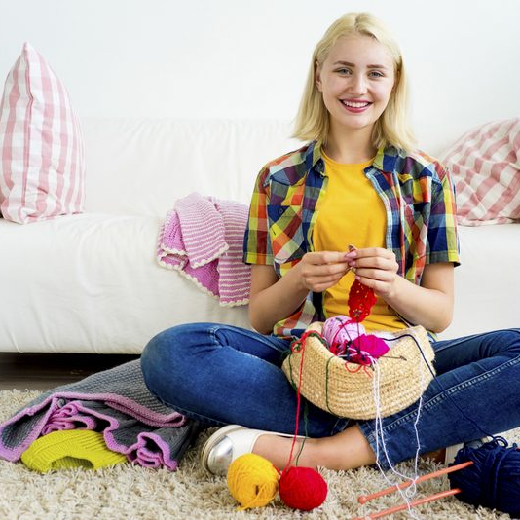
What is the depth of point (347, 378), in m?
1.212
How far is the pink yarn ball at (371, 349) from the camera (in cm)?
121.0
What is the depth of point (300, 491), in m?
1.143
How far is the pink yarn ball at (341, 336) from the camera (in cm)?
124.7
